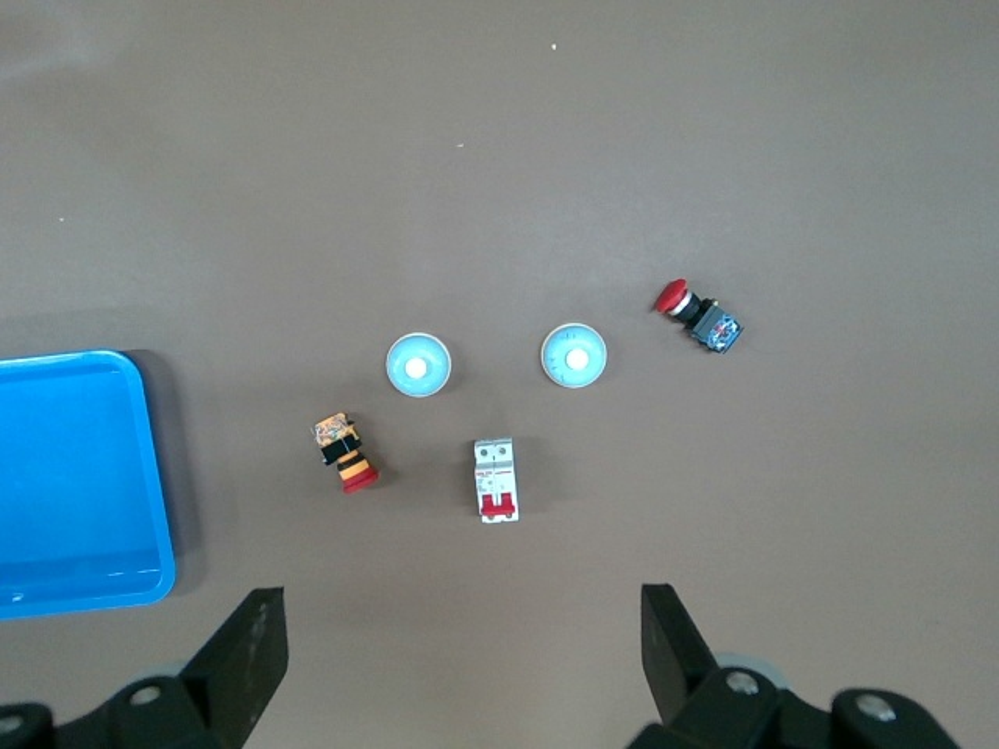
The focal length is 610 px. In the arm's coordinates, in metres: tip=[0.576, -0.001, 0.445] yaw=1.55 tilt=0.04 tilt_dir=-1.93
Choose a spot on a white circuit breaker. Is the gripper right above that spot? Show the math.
White circuit breaker: at (497, 479)
Spot straight below the gripper: (506, 390)
Offset right in the image ≈ -0.007 m
Offset up in the image ≈ -0.076 m
Image right, in the arm's axes = (cos(yaw), sin(yaw)) = (cos(1.55), sin(1.55)) = (0.021, 1.000)
Image up, in the arm's axes = (-sin(yaw), cos(yaw)) = (-1.000, 0.021)
Move = offset right × image right + offset up × image up = -0.007 × (0.021, 1.000) + (-0.076) × (-1.000, 0.021) = (0.076, -0.009) m
Goal = tip + move = (0.576, -0.001) + (0.076, -0.009) = (0.652, -0.010) m
Distance to move = √(0.076² + (-0.009)²) = 0.077 m
Lined up (within 0.02 m)? 0.077 ≥ 0.02, so no
